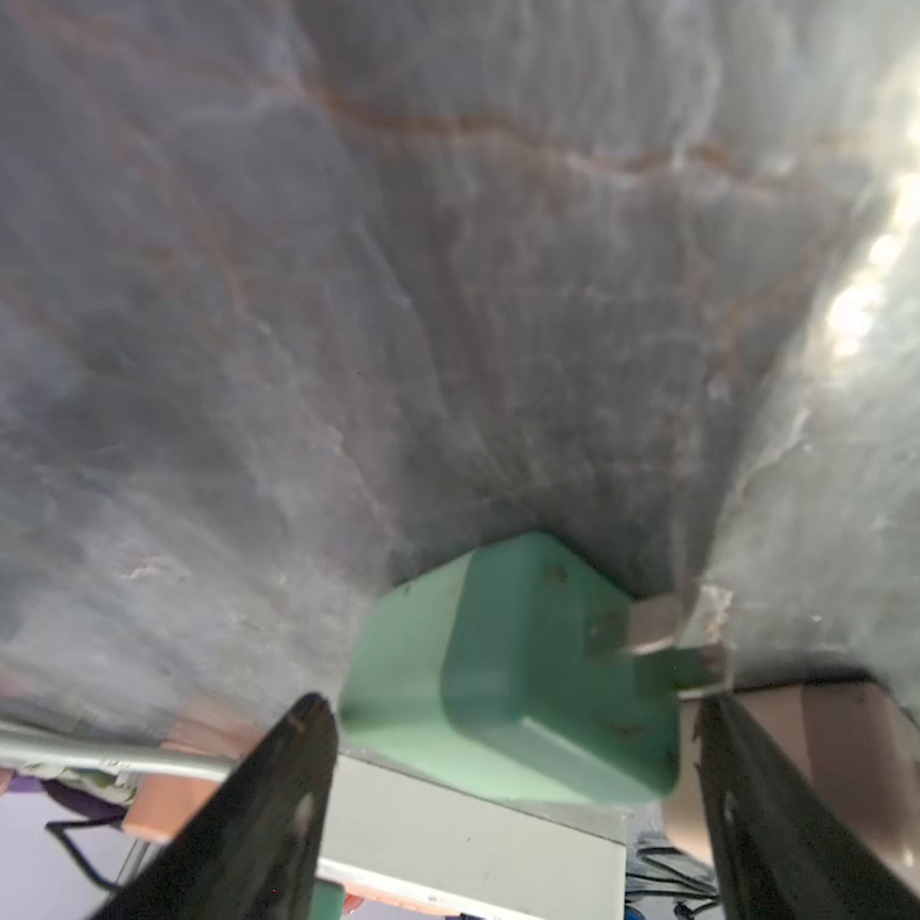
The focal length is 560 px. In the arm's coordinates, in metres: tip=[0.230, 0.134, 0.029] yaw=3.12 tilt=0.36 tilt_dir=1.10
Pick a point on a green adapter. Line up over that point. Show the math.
Green adapter: pixel (494, 690)
Going straight down, the gripper lands at: (532, 610)
Error right in the picture: about -0.003 m
Error up in the picture: about 0.024 m (as if seen from straight overhead; perspective puts the point's pixel below the landing spot)
Picture right, in the arm's axes = (cos(yaw), sin(yaw)) = (cos(3.12), sin(3.12)) = (-1.000, 0.022)
Picture up, in the arm's axes = (-sin(yaw), cos(yaw)) = (-0.022, -1.000)
Move = error right * picture right + error up * picture up = -0.003 * (-1.000, 0.022) + 0.024 * (-0.022, -1.000) = (0.002, -0.024) m
Goal = tip + move = (0.230, 0.134) + (0.002, -0.024) = (0.232, 0.110) m
Distance to move = sqrt(0.002^2 + (-0.024)^2) = 0.024 m
Already lined up (within 0.02 m)? 0.024 >= 0.02, so no
